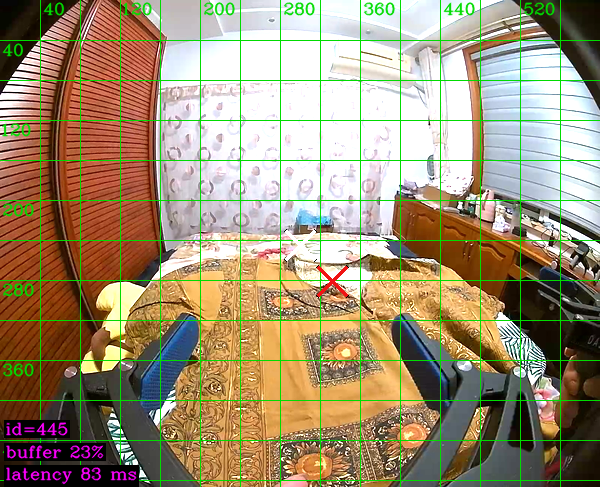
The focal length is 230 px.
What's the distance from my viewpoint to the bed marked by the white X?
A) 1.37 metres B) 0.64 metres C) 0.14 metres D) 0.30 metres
A
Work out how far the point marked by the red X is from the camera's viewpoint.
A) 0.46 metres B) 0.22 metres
A
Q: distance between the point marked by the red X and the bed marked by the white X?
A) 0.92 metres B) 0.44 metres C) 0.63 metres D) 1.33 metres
A
